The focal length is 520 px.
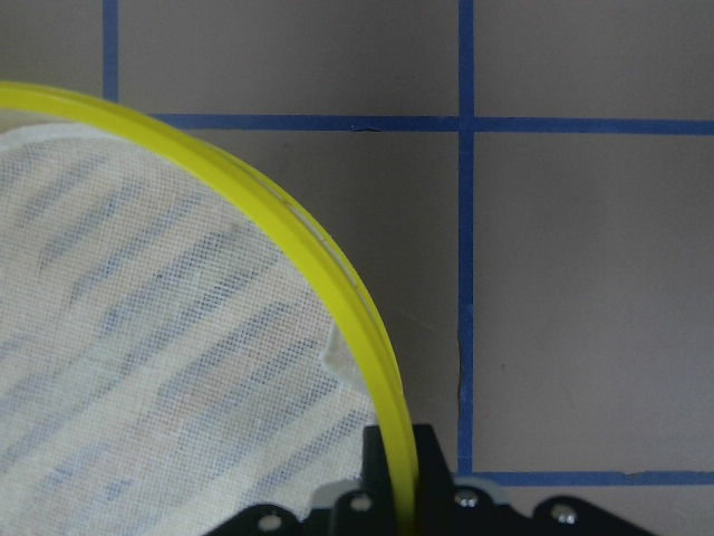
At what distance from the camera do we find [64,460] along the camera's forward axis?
172 mm

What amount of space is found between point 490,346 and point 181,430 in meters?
0.23

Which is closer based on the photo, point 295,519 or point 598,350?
point 295,519

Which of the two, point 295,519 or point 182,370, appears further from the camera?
point 182,370

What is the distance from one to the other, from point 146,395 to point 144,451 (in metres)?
0.02

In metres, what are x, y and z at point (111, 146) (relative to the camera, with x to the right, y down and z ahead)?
(-0.074, -0.035, 0.151)

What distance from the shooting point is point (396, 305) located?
0.34m

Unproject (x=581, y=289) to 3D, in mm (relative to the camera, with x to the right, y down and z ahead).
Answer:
(145, 17, 343)

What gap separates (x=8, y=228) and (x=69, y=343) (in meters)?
0.04

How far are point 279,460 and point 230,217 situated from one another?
7.9 cm

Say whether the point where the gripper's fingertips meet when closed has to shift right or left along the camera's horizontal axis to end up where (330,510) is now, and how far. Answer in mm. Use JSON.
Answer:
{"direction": "left", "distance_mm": 18}

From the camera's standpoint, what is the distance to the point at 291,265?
15.3 centimetres

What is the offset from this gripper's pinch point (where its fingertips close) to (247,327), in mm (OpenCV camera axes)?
(-48, -40, 3)

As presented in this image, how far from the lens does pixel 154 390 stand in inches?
6.72

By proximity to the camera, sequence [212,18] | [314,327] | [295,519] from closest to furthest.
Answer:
[295,519]
[314,327]
[212,18]

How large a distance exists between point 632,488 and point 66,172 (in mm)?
379

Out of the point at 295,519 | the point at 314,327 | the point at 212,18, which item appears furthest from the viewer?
the point at 212,18

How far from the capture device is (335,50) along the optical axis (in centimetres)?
33.9

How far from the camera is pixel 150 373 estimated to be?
0.557 feet

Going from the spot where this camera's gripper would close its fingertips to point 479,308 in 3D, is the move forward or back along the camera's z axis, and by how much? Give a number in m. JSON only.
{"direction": "forward", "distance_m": 0.183}

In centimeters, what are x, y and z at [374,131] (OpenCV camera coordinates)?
(0.7, -8.8, 34.2)

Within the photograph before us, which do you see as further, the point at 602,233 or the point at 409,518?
the point at 602,233

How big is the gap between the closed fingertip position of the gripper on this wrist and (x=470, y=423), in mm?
200

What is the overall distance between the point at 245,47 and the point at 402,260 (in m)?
0.17

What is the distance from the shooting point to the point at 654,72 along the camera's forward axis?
342 mm

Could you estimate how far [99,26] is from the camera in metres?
0.34

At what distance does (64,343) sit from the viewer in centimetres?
16.9
